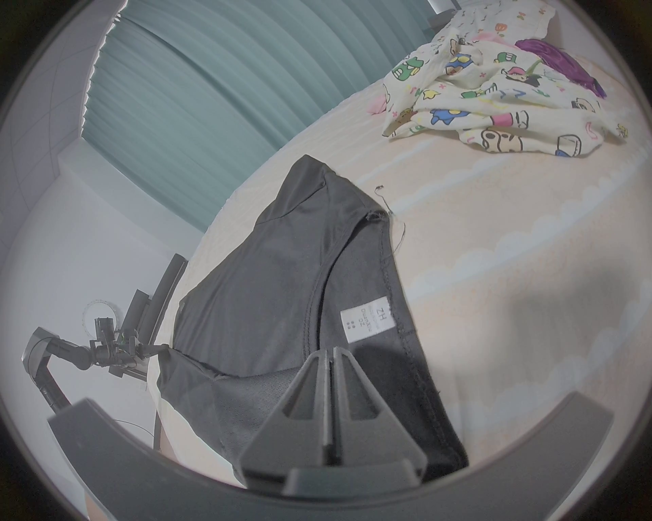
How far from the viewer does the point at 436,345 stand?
7.9 cm

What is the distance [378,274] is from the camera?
0.121 meters

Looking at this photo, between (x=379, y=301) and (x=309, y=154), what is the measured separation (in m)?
0.465

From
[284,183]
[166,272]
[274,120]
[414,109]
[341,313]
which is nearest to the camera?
[341,313]

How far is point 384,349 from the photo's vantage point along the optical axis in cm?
9.3

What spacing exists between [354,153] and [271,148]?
144.9cm

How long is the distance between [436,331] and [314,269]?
0.114 meters

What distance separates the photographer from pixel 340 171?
0.251 m

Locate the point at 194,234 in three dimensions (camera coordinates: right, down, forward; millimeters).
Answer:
(-1828, -359, 2085)

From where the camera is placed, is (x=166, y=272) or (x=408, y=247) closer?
(x=408, y=247)

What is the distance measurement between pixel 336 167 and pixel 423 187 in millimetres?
175

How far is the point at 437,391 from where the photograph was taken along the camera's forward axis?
2.61 inches

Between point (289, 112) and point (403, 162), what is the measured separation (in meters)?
1.439

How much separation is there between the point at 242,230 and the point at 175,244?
228.1 centimetres

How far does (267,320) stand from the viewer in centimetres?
17.3

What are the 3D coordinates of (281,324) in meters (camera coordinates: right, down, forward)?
(-0.042, 0.060, 0.157)

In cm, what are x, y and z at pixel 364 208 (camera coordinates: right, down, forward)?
(3.4, -4.6, 15.0)

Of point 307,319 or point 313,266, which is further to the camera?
point 313,266

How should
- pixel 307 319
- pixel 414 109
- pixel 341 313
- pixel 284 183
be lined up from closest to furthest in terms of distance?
pixel 341 313, pixel 307 319, pixel 414 109, pixel 284 183

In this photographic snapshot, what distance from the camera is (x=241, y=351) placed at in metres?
0.172

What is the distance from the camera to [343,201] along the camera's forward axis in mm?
175

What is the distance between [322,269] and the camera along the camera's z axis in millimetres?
157
